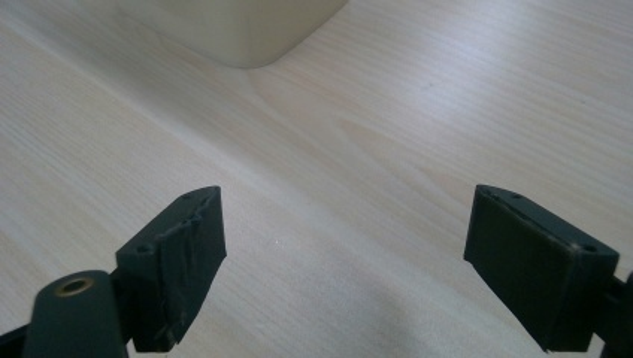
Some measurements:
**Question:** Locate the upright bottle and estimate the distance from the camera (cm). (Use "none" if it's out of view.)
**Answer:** none

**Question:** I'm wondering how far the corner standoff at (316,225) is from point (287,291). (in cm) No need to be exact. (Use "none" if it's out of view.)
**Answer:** none

